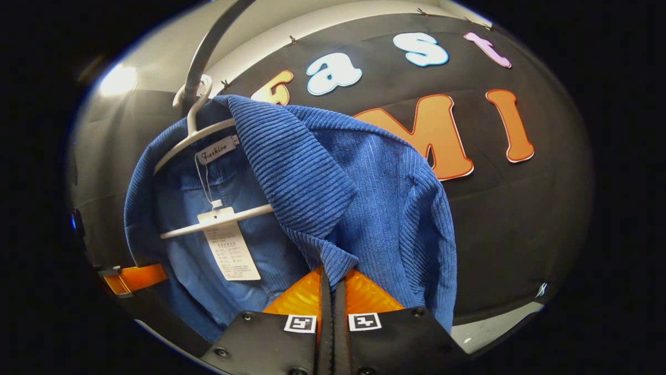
- Determine the distance from the point at (237, 257) to the point at (444, 220).
A: 9 inches B: 4 inches
- A
- Can you tell if the point at (404, 211) is more than 4 inches away from the camera?
A: Yes B: No
- A
- Looking at this photo, what's the depth of the point at (444, 220)?
A: 3 inches B: 5 inches C: 2 inches
- B
- Can you tell if the point at (347, 134) is more than 12 inches away from the camera?
A: No B: Yes
- A
- What is the distance between the camera and the point at (350, 132)?
A: 3 inches B: 5 inches C: 16 inches D: 9 inches
- B
- depth of the point at (439, 124)
A: 19 inches B: 10 inches
- A
- please estimate depth for the point at (237, 257)
A: 11 inches B: 20 inches C: 4 inches D: 6 inches
- D
- For this image, determine the depth of the point at (195, 143).
A: 4 inches B: 9 inches C: 6 inches
- C
